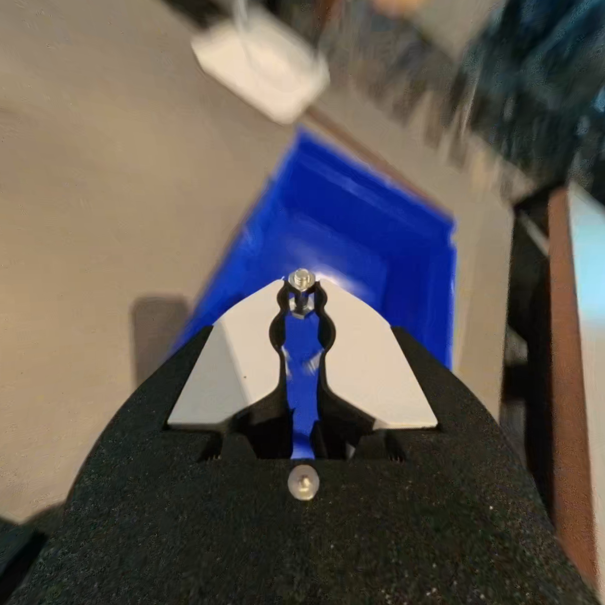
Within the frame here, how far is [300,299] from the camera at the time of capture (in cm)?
13.3

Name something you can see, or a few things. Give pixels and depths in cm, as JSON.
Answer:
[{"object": "open blue bin", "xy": [345, 229], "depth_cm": 35.3}, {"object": "silver bolt", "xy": [301, 296], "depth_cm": 13.1}]

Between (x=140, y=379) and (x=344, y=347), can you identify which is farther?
(x=140, y=379)

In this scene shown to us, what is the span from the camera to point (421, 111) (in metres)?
2.045

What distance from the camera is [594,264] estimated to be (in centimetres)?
42.4

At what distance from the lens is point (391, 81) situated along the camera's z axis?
2031 mm

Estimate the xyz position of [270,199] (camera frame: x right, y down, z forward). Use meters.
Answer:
(-0.029, -0.096, 0.240)

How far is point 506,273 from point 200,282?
1.791 ft

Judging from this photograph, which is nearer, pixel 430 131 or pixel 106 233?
pixel 106 233

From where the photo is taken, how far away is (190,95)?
1.195 ft

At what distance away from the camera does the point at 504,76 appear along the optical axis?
2907 millimetres

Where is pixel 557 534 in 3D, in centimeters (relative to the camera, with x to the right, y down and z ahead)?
(25.4, 23.1, 25.5)

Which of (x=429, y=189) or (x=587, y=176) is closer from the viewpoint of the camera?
(x=429, y=189)

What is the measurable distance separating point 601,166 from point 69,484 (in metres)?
1.473

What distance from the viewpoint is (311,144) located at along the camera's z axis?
0.270 metres

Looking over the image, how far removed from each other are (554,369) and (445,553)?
433 mm

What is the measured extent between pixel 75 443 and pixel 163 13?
0.594 meters

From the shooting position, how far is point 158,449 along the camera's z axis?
5.7cm
